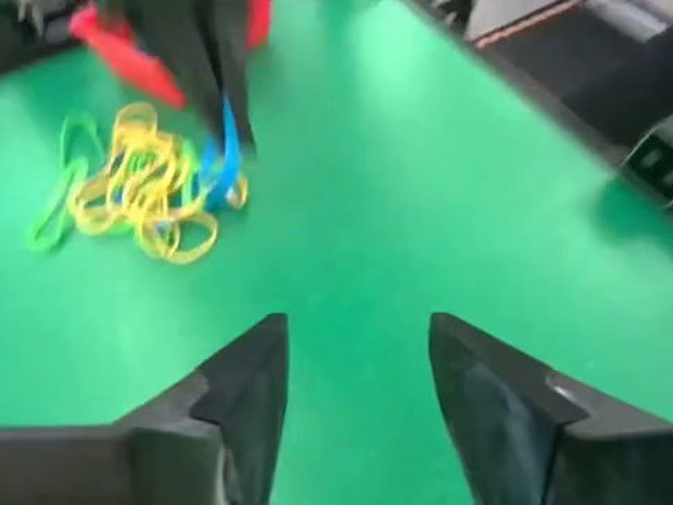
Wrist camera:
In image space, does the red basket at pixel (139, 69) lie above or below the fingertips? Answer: Above.
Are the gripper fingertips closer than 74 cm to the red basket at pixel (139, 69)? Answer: Yep.
